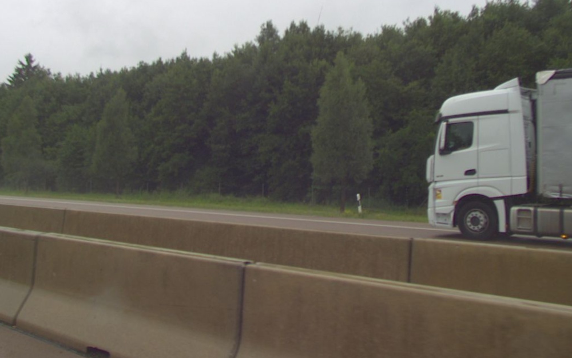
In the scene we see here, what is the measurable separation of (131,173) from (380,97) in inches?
1234

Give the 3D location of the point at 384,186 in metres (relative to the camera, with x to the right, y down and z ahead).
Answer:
(7.40, 0.53, 43.77)

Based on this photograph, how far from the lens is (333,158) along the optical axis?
3673 cm

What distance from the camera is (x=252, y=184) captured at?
197ft

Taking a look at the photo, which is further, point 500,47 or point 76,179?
point 76,179

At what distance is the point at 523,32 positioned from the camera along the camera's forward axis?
44976 millimetres

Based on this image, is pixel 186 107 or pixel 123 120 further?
pixel 186 107

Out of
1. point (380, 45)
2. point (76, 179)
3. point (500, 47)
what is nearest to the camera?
point (500, 47)

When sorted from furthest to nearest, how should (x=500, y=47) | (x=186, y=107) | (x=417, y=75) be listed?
(x=186, y=107) > (x=417, y=75) > (x=500, y=47)

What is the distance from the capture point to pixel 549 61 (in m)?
44.3

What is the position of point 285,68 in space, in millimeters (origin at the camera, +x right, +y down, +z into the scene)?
(-52, -11012, 58256)

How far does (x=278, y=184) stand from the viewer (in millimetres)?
52489

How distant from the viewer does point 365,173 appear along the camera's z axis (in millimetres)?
36991

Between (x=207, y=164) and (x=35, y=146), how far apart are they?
21695 mm

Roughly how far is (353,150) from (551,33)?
20.7 m

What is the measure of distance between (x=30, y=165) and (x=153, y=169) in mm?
14313

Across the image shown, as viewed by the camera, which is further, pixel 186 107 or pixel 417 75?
pixel 186 107

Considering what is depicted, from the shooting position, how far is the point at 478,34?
1901 inches

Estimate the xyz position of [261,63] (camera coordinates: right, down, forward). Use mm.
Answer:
(-2496, -11326, 57349)

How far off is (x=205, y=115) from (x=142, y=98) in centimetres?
2183

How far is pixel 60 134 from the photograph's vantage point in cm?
7523

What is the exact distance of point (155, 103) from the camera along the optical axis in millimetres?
74430

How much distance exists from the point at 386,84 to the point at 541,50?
11.6m
